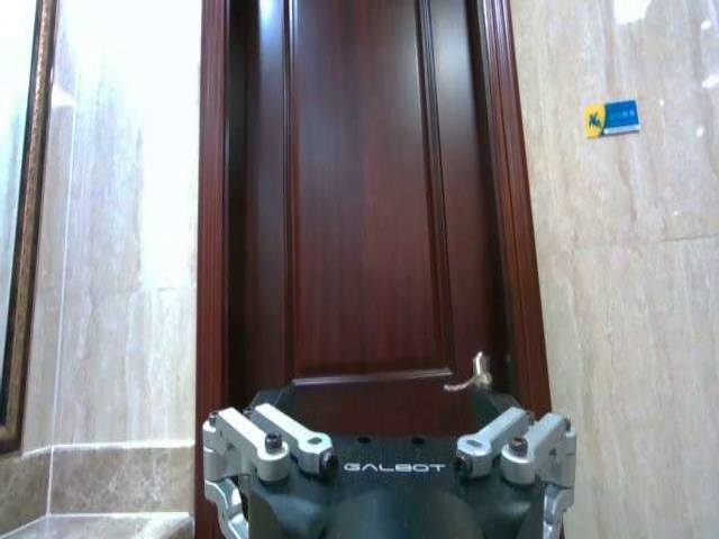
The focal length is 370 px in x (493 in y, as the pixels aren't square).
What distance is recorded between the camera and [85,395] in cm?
92.6

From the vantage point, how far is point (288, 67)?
1091 millimetres

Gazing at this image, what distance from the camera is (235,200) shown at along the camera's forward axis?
0.982 metres

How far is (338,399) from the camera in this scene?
0.960 m

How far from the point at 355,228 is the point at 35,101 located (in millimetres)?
842

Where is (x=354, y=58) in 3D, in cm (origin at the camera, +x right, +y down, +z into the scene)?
(-3.4, -47.7, 107.4)

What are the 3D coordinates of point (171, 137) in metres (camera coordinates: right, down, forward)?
(-0.539, -0.283, 0.999)

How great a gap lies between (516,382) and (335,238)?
0.535m

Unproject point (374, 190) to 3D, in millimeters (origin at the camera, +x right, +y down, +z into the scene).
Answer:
(24, -176, 1021)

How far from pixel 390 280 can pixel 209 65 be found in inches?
25.93

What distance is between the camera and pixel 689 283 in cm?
82.1

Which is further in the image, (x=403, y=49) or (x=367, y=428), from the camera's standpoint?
(x=403, y=49)

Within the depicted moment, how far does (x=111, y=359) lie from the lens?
93.4 cm

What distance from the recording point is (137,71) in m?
1.037

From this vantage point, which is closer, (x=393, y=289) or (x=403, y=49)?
(x=393, y=289)

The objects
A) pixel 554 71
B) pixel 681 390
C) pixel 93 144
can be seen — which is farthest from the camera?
pixel 93 144

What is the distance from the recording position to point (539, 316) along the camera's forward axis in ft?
2.715

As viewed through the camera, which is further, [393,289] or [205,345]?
[393,289]

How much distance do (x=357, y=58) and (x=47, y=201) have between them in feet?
2.946

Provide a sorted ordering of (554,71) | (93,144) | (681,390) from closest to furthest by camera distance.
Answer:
1. (681,390)
2. (554,71)
3. (93,144)

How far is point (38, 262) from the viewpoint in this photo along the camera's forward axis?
923 mm

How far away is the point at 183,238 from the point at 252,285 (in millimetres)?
199

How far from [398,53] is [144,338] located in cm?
91.8
